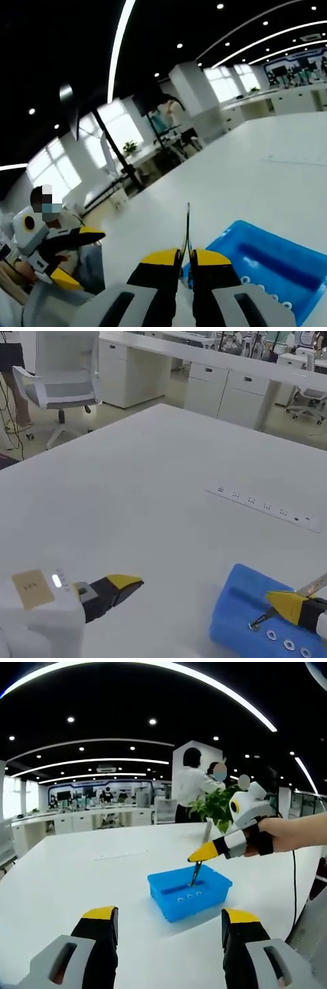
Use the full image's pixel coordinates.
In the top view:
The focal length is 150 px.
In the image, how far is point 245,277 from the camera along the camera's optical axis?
141 millimetres

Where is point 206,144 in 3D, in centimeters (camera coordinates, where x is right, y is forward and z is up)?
(59.0, 204.3, 27.1)

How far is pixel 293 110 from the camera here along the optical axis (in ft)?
5.235

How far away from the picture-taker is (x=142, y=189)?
3.120ft

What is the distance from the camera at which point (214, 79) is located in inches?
182.52

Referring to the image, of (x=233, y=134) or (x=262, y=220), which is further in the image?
(x=233, y=134)

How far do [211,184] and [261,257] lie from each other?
30.4 cm

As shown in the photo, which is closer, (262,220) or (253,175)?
(262,220)

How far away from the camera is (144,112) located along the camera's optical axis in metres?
1.928

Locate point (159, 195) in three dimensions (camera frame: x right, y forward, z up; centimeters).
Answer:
(-2.0, 59.0, -12.6)

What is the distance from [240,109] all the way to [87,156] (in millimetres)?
3996

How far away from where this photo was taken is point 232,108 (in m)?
2.789

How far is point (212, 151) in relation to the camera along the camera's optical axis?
0.735 meters

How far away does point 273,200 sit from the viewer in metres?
0.243

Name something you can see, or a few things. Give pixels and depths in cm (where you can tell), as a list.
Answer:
- container (279, 267): 12.0 cm
- tweezers (188, 229)

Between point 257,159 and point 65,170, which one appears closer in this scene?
point 257,159

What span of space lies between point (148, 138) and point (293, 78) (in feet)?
17.276

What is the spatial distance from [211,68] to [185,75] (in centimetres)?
209.3
